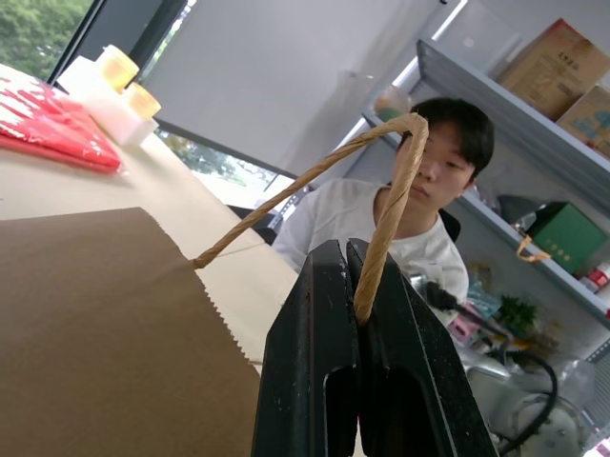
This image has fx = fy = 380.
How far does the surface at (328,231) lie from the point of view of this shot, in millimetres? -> 945
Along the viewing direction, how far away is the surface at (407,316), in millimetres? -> 63
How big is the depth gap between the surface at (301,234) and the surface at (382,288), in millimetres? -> 906
